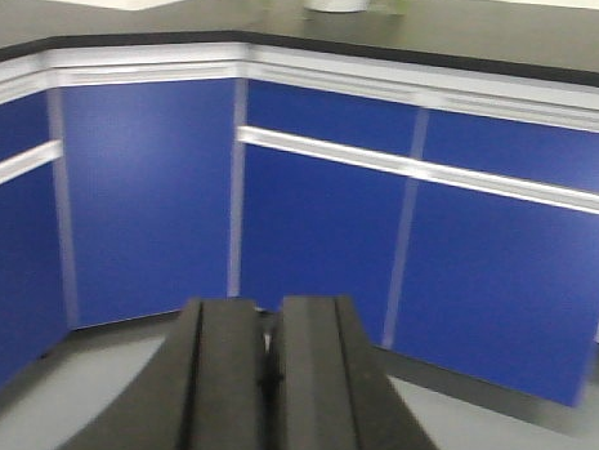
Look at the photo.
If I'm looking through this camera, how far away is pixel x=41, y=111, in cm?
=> Approximately 121.1 centimetres.
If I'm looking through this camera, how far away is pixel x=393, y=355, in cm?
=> Approximately 158.3 centimetres.
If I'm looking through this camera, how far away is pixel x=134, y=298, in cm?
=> Approximately 150.8 centimetres.
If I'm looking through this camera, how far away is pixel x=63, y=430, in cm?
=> Approximately 129.0 centimetres.
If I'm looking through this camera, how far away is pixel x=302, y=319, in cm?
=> Approximately 10.7 centimetres.
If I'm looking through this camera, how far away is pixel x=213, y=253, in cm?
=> Approximately 151.9 centimetres.
